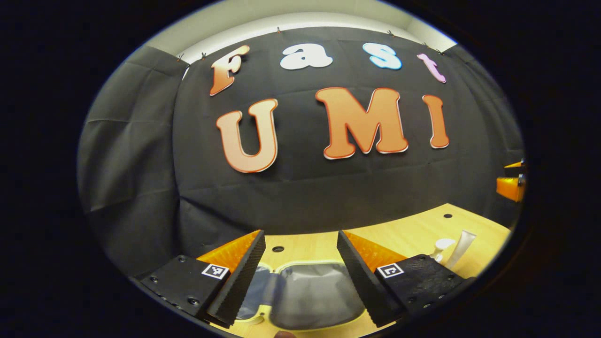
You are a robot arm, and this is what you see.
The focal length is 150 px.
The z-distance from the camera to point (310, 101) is fifty-three centimetres.
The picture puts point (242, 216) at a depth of sixty-eight centimetres.
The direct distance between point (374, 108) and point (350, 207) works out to forty-nine centimetres.
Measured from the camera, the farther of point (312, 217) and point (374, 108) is point (312, 217).
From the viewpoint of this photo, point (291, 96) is fifty-three centimetres away.
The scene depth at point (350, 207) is sixty-three centimetres.
